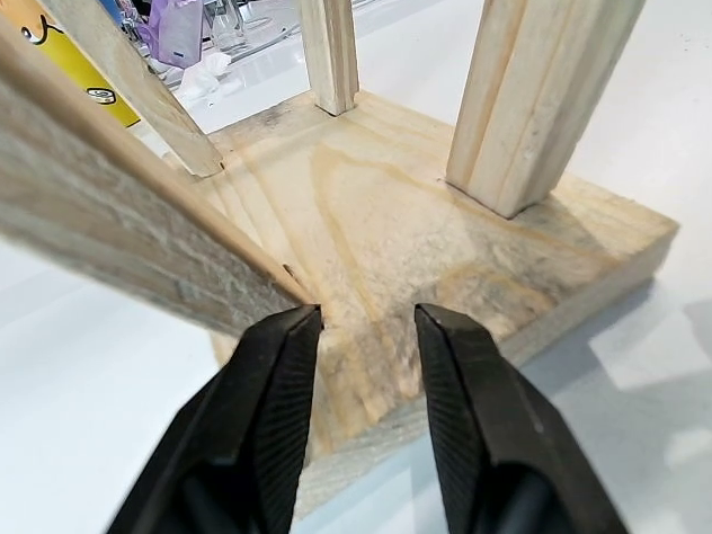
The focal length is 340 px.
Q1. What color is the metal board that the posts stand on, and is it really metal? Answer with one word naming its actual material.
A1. Wood

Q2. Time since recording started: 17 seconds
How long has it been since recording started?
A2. 17 seconds

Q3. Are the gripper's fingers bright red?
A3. No, they're black.

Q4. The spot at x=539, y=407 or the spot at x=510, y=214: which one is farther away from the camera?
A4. the spot at x=510, y=214

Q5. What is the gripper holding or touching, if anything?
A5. Nothing clearly gripped; the jaws are open.

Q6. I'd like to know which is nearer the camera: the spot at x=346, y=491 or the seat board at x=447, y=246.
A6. the spot at x=346, y=491

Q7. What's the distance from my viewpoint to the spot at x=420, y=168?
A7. 16.5 cm

